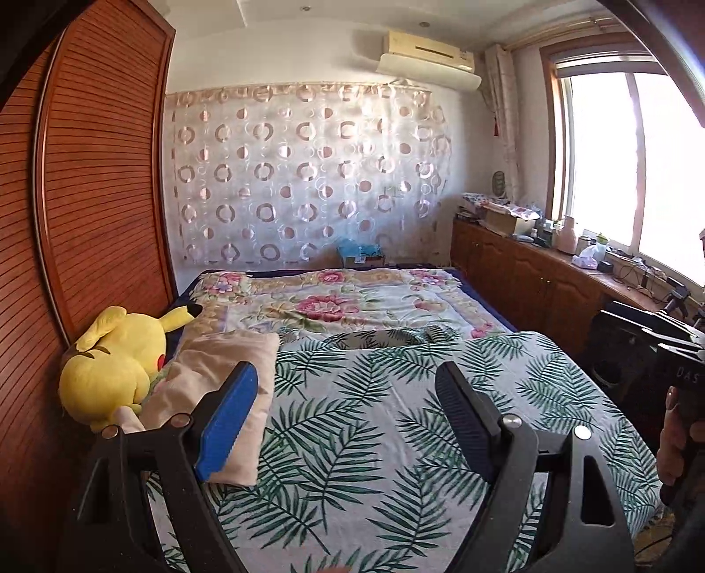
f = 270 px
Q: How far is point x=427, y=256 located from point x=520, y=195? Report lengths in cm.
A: Straight line: 94.7 centimeters.
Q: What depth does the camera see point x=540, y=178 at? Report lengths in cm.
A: Estimated at 146.7 centimeters.
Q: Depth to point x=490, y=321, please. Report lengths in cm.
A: 101.5 centimeters, roughly.
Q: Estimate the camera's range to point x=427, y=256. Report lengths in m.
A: Close to 2.168 meters.
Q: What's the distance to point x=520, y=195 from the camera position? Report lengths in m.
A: 1.683 meters, roughly.
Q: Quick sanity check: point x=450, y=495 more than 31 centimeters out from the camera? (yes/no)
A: No
